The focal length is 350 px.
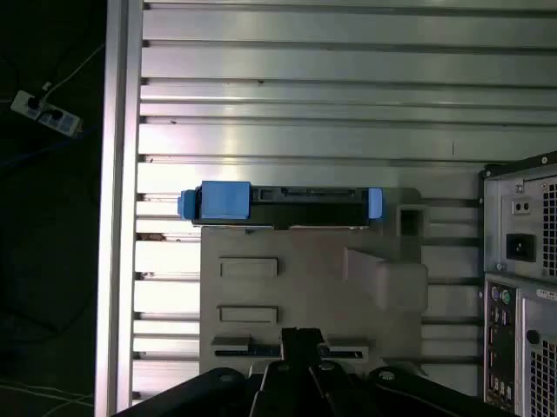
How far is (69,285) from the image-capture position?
1.156 meters

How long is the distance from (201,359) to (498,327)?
282mm

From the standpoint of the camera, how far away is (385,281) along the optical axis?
203 mm

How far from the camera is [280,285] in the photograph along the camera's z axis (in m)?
0.337

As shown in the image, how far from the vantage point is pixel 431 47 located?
0.354 meters

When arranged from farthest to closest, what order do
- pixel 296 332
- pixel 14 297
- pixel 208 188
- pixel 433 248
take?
pixel 14 297 > pixel 433 248 > pixel 208 188 > pixel 296 332

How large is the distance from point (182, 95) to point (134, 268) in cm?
18.3

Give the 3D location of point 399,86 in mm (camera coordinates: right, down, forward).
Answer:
(126, -130, 353)

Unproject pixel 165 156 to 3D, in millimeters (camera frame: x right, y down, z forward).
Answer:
(-113, -57, 353)

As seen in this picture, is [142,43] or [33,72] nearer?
[142,43]

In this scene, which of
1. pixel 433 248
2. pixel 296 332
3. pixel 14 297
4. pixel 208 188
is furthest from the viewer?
pixel 14 297

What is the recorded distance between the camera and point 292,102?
1.158 ft

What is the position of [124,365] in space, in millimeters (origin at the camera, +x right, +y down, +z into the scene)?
(-152, 153, 342)

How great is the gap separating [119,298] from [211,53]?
10.49 inches

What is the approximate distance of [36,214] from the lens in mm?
1155

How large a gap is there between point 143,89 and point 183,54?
0.055m

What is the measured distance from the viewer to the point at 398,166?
35.0 centimetres

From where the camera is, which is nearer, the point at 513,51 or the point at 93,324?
the point at 513,51

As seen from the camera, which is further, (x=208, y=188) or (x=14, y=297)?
(x=14, y=297)

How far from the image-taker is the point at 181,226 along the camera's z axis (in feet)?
1.142

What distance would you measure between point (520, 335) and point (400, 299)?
171mm

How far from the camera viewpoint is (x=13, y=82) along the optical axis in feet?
3.816
